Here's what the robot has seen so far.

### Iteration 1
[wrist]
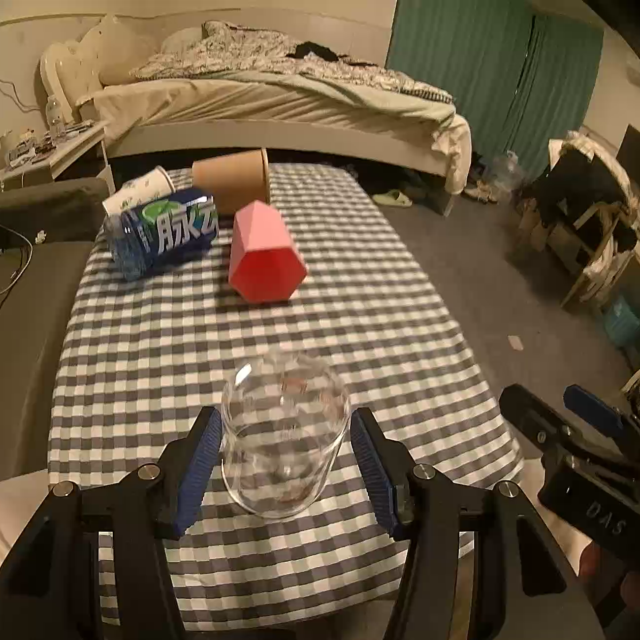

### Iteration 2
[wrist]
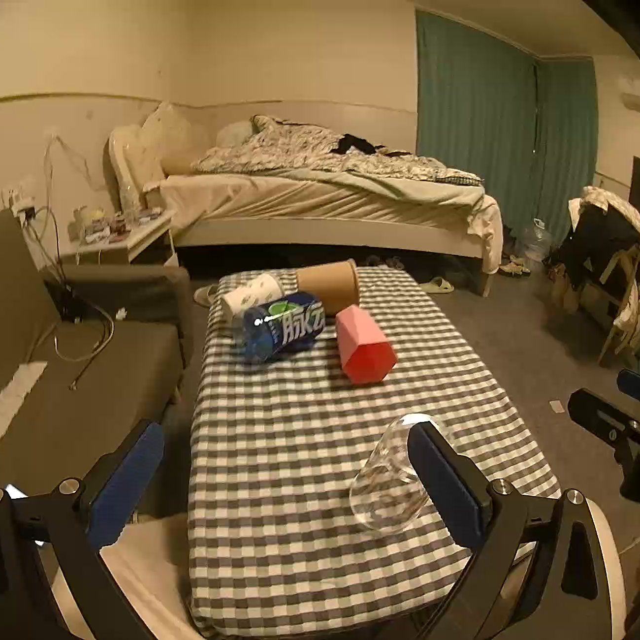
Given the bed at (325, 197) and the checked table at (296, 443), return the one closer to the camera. The checked table.
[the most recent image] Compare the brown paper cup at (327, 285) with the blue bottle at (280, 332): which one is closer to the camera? The blue bottle.
